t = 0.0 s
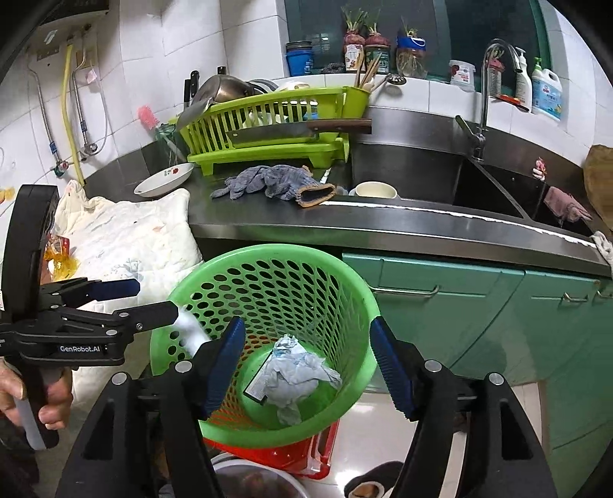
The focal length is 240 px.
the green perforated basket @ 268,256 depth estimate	34.0 cm
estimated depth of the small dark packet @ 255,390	38.4 cm
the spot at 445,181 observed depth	63.5 cm
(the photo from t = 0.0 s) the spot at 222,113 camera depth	41.2 cm
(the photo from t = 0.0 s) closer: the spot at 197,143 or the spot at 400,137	the spot at 197,143
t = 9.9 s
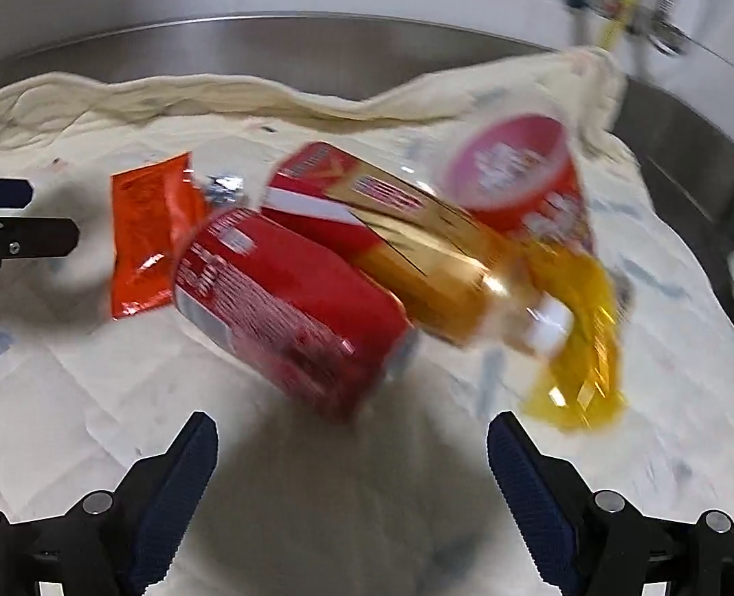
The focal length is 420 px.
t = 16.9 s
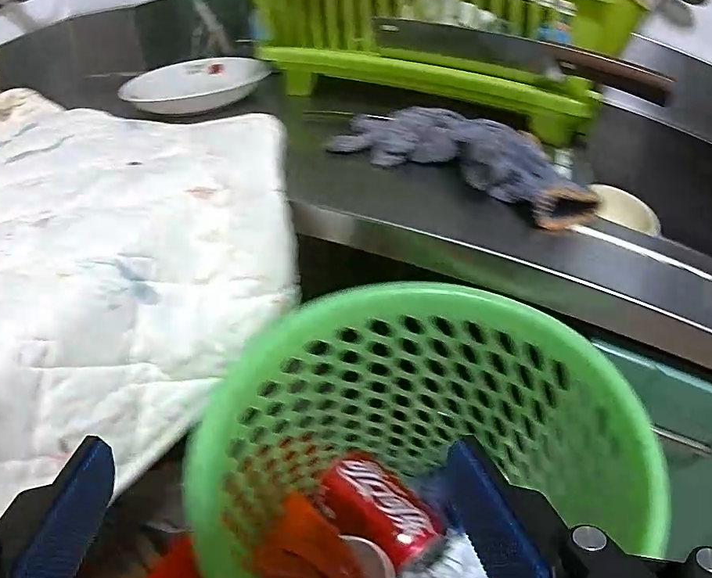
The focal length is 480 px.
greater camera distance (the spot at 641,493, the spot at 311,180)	the spot at 311,180
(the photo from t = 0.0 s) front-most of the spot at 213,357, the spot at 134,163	the spot at 213,357
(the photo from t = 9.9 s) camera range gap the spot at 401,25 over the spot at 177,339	15.3 cm
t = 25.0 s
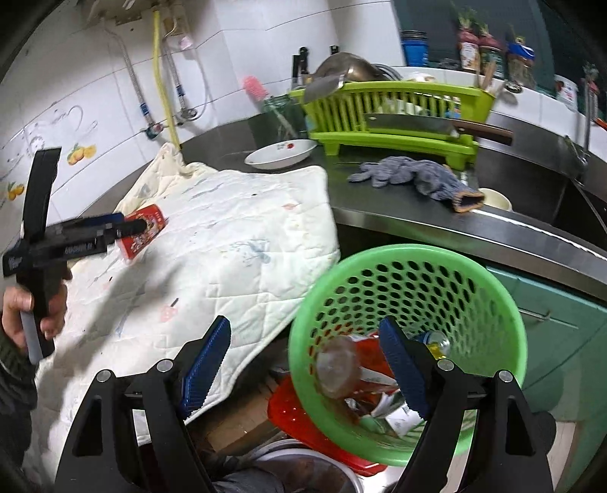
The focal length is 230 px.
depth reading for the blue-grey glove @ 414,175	32.9 cm
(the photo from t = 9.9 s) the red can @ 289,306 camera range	16.4 cm
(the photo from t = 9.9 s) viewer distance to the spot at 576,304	20.1 cm
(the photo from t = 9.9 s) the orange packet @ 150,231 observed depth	22.1 cm
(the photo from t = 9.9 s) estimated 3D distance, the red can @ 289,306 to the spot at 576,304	14.4 cm
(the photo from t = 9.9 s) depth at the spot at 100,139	33.6 cm
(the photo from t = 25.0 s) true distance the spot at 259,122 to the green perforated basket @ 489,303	77.8 cm
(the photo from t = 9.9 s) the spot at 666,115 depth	49.5 cm
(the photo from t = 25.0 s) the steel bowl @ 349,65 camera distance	35.7 cm
